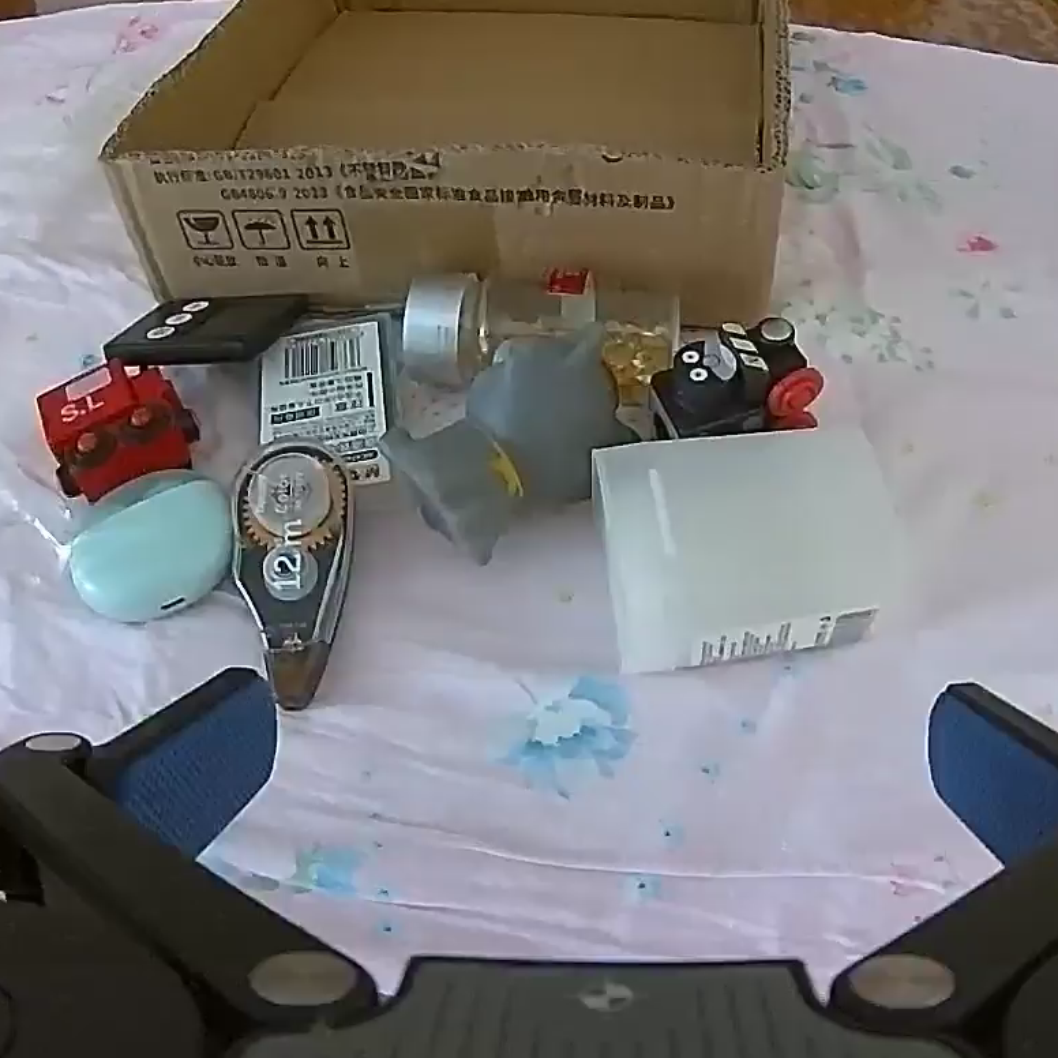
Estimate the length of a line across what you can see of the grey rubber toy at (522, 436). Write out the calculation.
Real size ≈ 7.0 cm
Edges: (419, 506), (610, 377)
Apparent size = √((610 - 419)² + (506 - 377)²) = 230 px
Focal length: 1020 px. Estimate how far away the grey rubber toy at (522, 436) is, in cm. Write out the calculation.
Depth = focal length × real size / apparent size = 1020 × 7.0 / 230 = 31.0 cm
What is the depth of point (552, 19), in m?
0.521
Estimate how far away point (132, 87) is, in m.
0.506
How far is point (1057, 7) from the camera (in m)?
0.585
